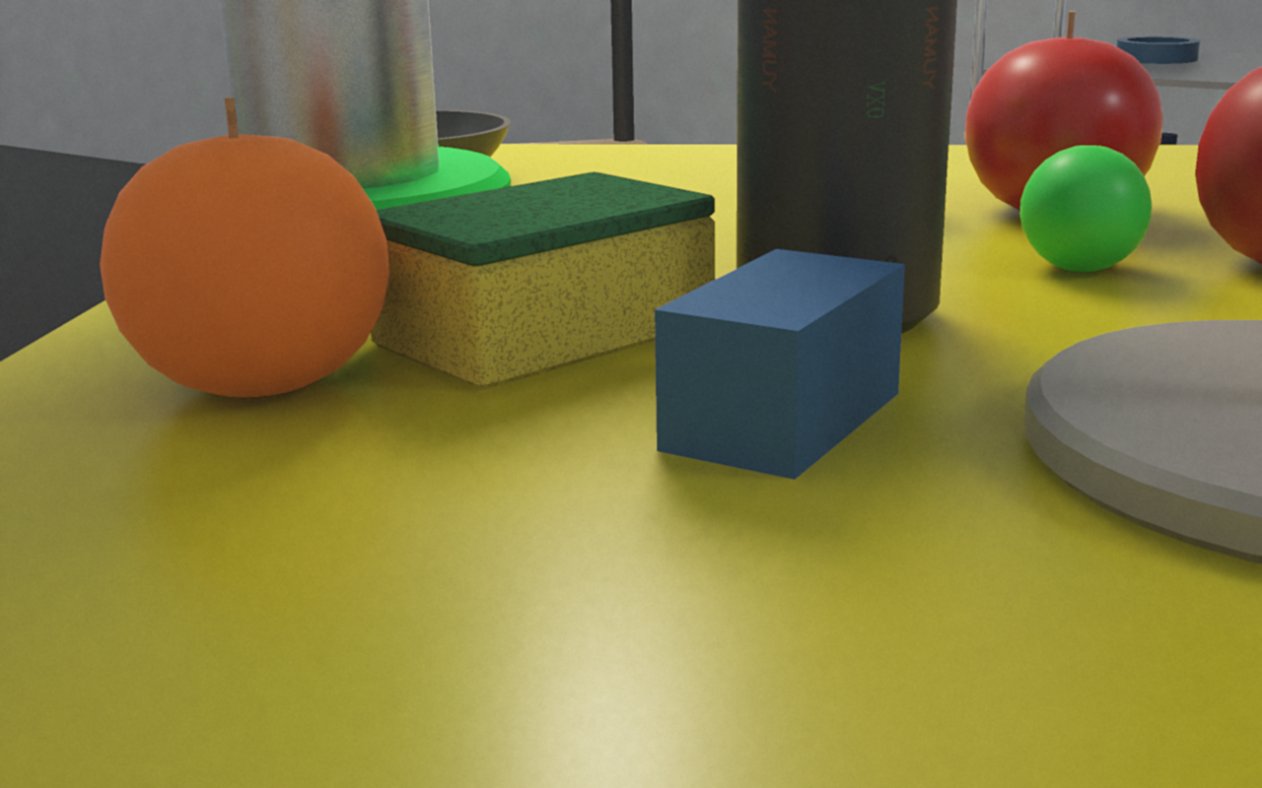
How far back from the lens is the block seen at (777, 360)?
Approximately 30.9 centimeters.
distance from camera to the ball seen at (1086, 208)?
Approximately 45.7 centimeters.
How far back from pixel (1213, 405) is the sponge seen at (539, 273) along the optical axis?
Approximately 6.2 centimeters.
